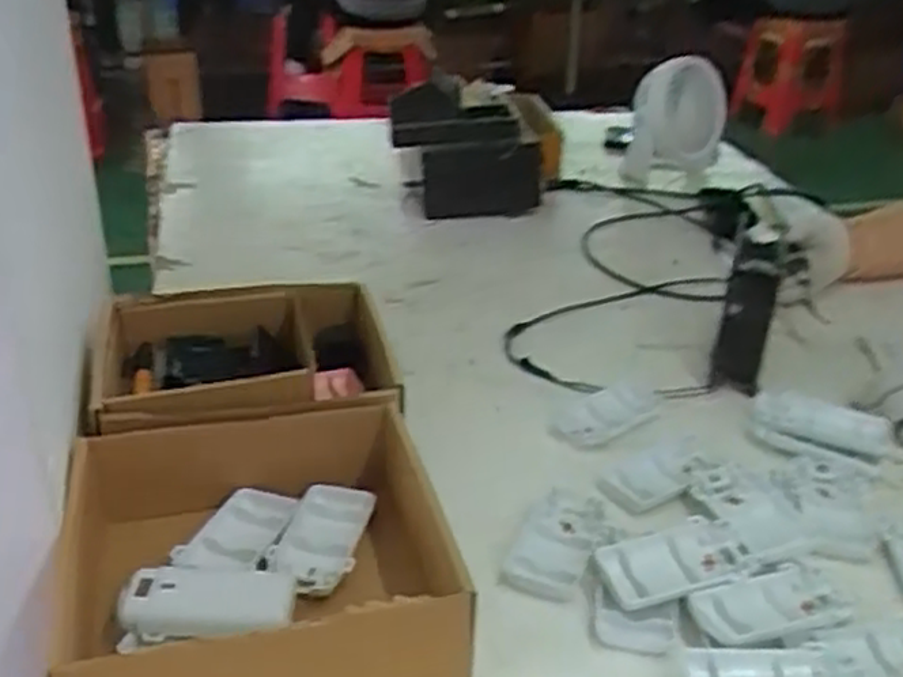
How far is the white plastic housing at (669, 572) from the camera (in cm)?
58.5
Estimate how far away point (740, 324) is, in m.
0.775
